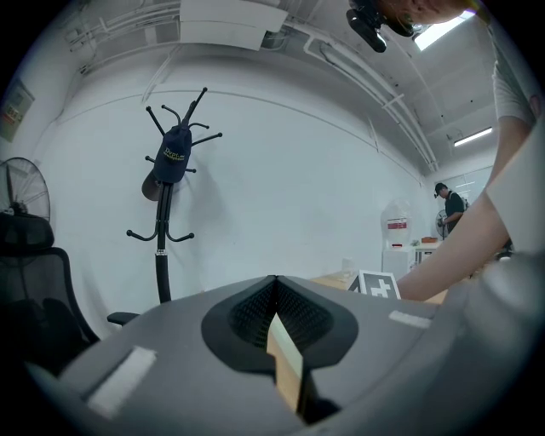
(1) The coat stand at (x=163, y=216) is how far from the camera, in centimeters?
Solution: Estimated at 40.2 cm.
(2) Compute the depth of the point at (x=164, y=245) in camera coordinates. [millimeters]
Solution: Close to 406 mm.
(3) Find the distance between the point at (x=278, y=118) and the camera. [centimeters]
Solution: The point at (x=278, y=118) sits about 86.2 cm away.
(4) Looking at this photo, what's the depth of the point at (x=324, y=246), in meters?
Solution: Somewhere near 0.840 m.
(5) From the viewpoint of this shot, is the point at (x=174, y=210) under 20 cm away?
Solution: No.
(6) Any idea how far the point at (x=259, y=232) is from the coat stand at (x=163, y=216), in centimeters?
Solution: Roughly 46.4 cm in a straight line.
